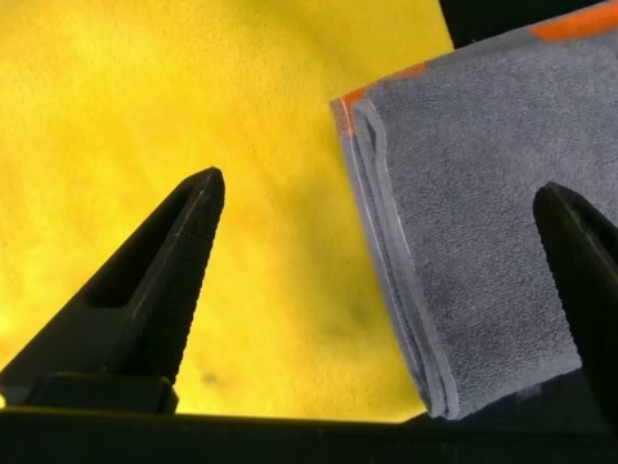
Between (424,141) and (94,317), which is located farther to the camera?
(424,141)

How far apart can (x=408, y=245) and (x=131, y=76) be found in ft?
0.479

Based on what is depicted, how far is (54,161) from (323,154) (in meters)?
0.121

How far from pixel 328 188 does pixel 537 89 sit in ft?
0.362

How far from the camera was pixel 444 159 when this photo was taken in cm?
18.8

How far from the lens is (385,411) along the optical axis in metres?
0.212

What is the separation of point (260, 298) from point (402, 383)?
0.085 m

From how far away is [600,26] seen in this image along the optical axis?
0.192m

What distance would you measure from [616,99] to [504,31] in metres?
0.067

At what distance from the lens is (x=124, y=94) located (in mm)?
191

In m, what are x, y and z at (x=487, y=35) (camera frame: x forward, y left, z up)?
(0.196, -0.087, 0.096)

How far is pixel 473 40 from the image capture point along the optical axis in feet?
0.643

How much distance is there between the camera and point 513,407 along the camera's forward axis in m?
0.221

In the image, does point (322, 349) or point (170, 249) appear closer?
point (170, 249)

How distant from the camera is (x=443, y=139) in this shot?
187 mm

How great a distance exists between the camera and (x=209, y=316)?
0.674 feet

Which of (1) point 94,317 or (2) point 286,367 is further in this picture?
(2) point 286,367

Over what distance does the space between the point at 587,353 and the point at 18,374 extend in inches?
4.35

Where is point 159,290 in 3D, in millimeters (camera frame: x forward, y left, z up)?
(83, 29, -11)

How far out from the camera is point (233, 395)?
20.9cm

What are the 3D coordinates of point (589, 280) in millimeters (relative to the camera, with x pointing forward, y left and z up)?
(88, -63, -11)
